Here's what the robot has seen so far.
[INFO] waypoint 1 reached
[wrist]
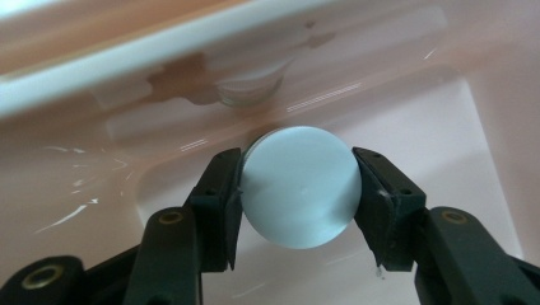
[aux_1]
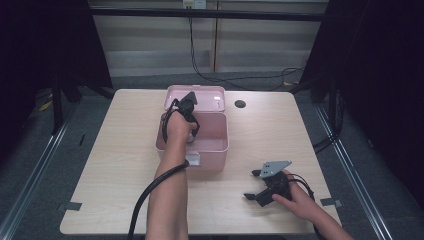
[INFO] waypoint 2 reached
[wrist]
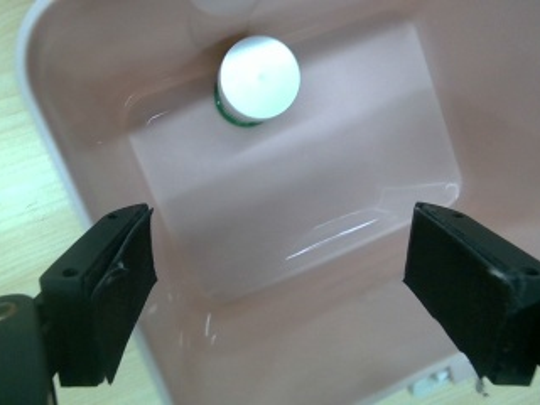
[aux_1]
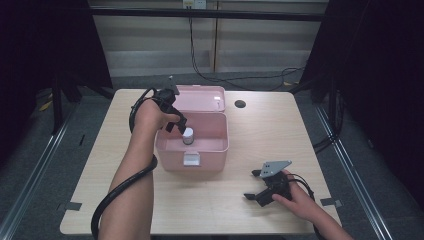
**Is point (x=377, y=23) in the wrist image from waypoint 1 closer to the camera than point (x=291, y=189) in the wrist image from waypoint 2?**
yes

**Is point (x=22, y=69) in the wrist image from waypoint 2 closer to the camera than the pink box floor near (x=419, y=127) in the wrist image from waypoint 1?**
yes

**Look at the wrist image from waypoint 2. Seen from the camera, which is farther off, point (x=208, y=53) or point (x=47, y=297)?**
point (x=208, y=53)

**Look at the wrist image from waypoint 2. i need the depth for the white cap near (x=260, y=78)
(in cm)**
about 18 centimeters

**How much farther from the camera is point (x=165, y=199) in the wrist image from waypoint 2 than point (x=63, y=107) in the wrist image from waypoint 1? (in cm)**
9 centimeters

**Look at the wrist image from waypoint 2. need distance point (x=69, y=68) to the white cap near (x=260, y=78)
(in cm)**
about 9 centimeters

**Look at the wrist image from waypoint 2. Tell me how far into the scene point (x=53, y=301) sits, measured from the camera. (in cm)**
about 6 centimeters

